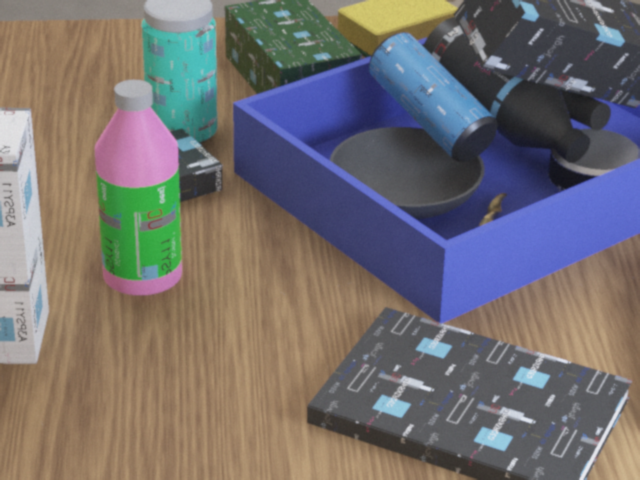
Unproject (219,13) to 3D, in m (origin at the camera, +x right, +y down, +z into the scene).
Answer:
(-0.232, -0.523, 3.744)

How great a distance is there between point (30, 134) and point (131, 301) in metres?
0.19

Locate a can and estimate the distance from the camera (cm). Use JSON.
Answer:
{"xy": [432, 97], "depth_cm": 147.7}

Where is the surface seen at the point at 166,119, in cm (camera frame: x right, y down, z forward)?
(-14.8, -11.6, 155.9)

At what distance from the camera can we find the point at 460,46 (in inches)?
60.87

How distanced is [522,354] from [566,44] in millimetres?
327

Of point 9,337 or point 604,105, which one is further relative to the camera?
point 604,105

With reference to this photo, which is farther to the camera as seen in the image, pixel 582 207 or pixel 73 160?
pixel 73 160

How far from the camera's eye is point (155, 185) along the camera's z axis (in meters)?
1.32

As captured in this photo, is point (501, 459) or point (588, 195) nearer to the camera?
point (501, 459)

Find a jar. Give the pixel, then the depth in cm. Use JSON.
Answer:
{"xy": [181, 64], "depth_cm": 152.4}

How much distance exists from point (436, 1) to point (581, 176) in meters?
0.38

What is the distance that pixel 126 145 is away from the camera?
130.2 centimetres

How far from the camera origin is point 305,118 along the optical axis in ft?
5.11

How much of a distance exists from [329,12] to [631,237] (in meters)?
2.37

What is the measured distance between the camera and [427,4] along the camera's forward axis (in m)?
1.78

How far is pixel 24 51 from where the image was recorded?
1744mm

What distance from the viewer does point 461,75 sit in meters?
1.54

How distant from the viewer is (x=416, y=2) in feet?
5.84
